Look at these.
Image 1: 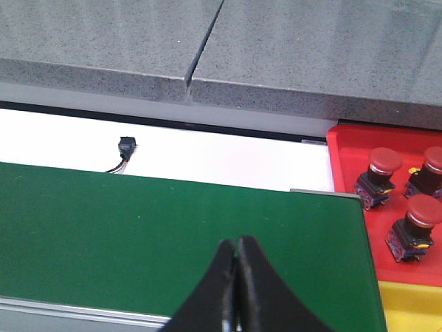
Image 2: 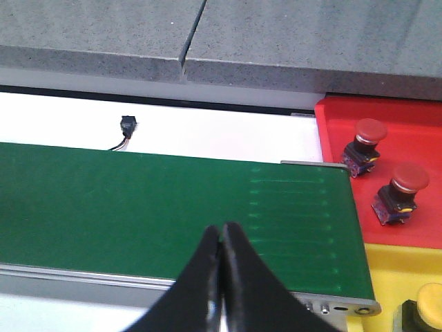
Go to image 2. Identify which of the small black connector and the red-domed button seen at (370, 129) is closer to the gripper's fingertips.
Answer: the red-domed button
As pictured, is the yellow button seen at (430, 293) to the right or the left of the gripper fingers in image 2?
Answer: right
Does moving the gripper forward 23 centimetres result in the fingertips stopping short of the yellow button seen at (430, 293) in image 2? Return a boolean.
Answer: false
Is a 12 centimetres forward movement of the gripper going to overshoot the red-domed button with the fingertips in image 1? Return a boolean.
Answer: false
